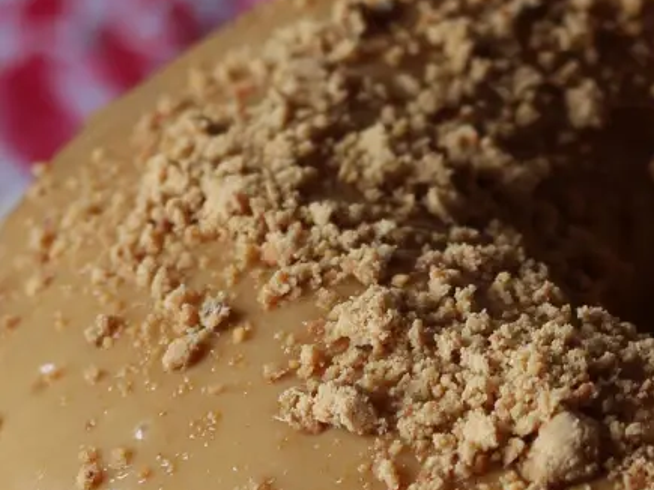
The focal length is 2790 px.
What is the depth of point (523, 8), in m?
0.488
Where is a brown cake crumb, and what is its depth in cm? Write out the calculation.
Pixel: (564, 451)
Edge pixels: (529, 481), (594, 421)
Size in the image = sqrt((594 - 529)^2 + (481 - 421)^2) = 88 px
Real size: about 1.2 cm
Depth = focal length * real size / size in the image = 2790 * 1.2 / 88 = 38.0 cm
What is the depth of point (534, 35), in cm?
48.7
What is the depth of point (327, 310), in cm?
40.7
